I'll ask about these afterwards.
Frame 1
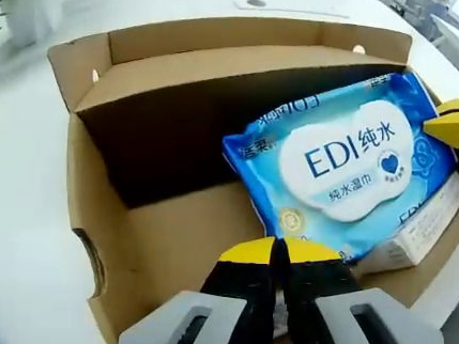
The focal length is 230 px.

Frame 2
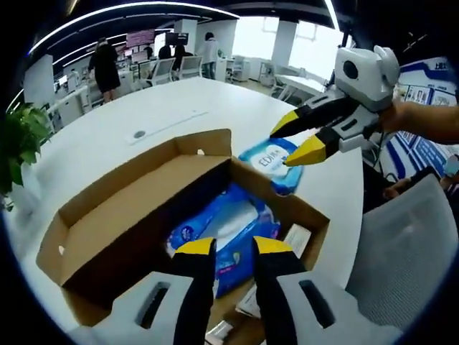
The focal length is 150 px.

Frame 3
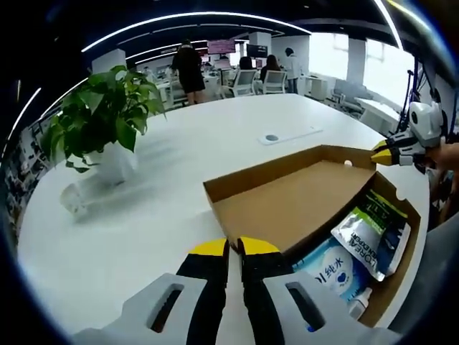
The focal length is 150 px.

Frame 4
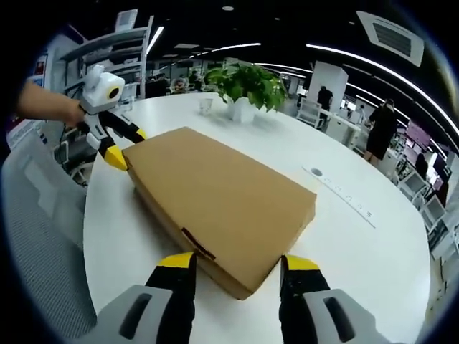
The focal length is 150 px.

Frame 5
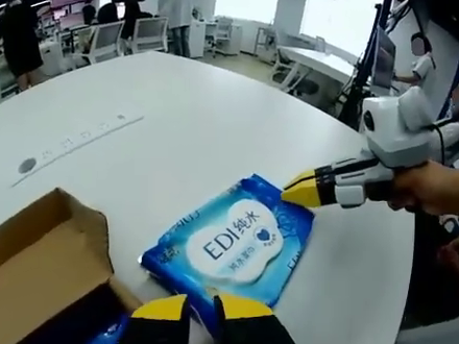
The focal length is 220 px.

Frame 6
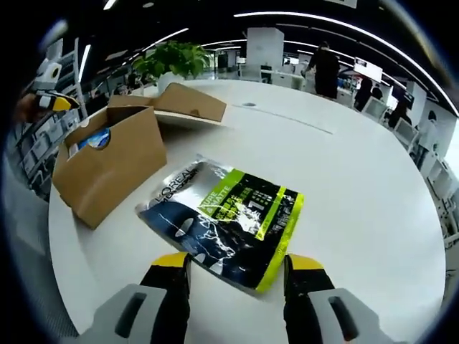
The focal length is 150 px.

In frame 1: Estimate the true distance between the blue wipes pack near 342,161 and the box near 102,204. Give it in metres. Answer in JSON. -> {"result_m": 0.15}
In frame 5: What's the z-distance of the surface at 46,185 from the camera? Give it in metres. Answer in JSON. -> {"result_m": 0.25}
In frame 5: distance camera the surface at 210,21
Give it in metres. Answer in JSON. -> {"result_m": 3.96}
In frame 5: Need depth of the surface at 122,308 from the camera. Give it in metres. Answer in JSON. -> {"result_m": 0.12}
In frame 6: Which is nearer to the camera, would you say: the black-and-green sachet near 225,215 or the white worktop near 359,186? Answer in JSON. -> {"result": "black-and-green sachet"}
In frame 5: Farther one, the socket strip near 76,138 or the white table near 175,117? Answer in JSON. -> {"result": "white table"}
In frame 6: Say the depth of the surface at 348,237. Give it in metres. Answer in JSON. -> {"result_m": 0.12}
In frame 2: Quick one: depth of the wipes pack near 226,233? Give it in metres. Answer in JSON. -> {"result_m": 0.16}
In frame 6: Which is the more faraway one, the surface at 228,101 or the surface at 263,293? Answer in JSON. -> {"result": "surface at 228,101"}
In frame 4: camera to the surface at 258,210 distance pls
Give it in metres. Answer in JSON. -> {"result_m": 0.14}
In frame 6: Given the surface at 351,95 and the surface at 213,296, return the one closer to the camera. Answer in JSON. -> {"result": "surface at 213,296"}
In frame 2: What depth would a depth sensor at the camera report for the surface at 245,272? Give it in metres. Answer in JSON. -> {"result_m": 0.14}
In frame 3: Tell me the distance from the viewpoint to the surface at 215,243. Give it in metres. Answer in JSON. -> {"result_m": 0.09}
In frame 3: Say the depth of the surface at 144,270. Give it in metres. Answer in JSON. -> {"result_m": 0.18}
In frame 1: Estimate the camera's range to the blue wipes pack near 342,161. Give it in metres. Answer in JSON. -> {"result_m": 0.13}
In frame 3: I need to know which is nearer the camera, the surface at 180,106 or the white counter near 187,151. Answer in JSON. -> {"result": "white counter near 187,151"}
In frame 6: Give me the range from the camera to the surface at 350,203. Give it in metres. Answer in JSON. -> {"result_m": 0.16}
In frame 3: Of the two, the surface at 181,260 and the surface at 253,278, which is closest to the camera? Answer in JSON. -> {"result": "surface at 253,278"}
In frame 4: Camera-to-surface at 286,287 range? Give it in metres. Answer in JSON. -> {"result_m": 0.07}
